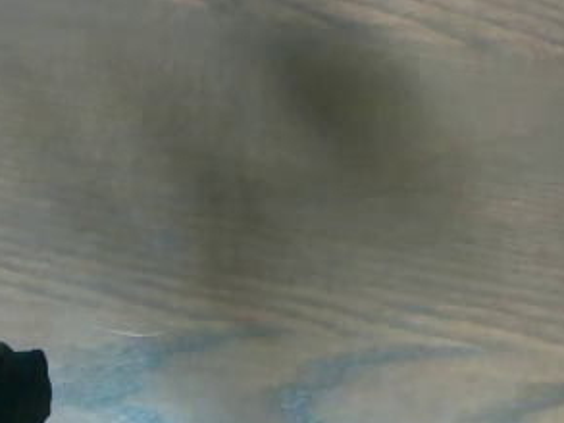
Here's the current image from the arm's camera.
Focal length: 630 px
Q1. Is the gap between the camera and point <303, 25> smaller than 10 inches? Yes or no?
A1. no

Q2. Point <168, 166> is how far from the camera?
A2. 13.6 inches

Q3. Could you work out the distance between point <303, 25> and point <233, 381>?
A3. 8.1 inches

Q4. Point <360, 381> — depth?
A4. 12.8 inches

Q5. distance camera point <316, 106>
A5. 14.2 inches

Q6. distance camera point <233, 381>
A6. 12.6 inches

